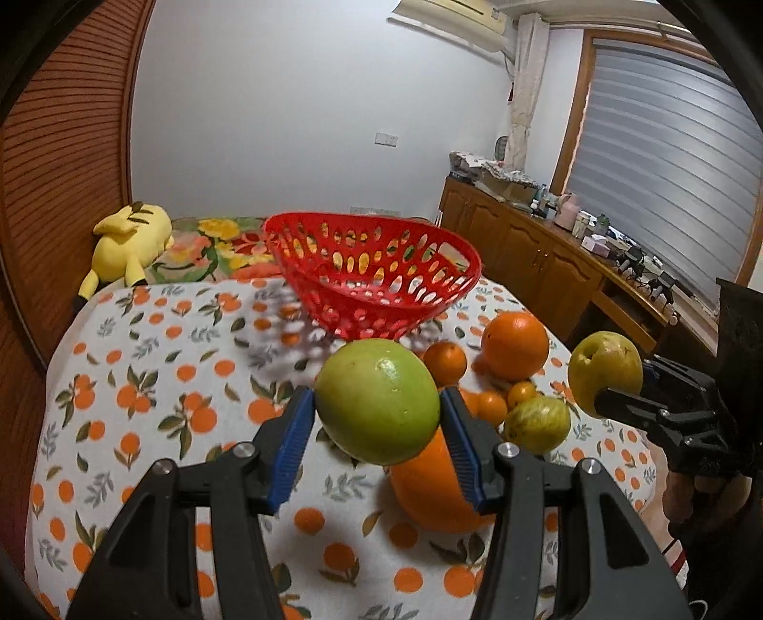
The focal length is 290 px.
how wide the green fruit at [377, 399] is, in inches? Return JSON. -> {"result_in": 1.8}
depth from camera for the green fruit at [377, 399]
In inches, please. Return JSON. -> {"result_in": 3.9}
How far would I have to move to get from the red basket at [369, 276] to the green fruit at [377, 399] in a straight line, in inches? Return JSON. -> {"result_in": 13.1}
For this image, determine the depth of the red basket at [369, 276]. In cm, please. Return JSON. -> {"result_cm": 42.1}
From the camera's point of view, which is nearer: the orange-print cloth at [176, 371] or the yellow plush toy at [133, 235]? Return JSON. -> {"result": "orange-print cloth"}
